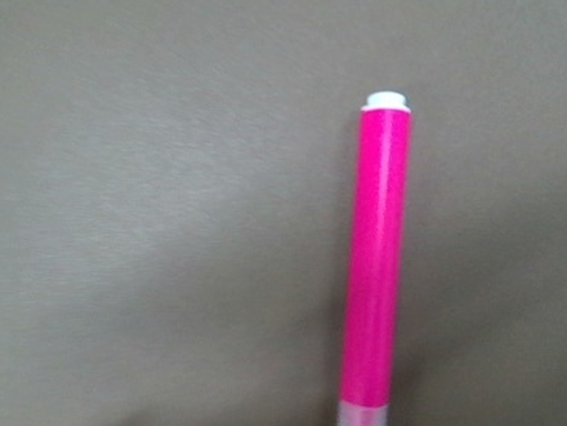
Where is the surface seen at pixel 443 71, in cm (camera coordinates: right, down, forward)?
(5.0, -4.4, 19.2)

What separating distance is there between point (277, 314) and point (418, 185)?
2.40 inches

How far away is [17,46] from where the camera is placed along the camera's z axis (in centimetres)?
18.6

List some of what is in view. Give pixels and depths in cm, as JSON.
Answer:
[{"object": "pink marker", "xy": [375, 303], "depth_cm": 17.6}]

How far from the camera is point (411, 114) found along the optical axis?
0.19 meters

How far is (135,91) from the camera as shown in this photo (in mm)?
188

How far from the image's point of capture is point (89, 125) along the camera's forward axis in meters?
0.19

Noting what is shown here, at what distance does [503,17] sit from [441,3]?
20 mm

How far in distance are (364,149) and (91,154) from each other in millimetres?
84

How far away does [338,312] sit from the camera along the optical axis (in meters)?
0.19

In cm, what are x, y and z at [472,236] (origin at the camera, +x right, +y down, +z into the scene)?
(6.0, 0.8, 19.2)

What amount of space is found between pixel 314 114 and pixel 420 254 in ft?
0.18

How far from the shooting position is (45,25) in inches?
7.36

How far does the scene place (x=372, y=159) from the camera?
175 millimetres

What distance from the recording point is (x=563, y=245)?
19.3 cm
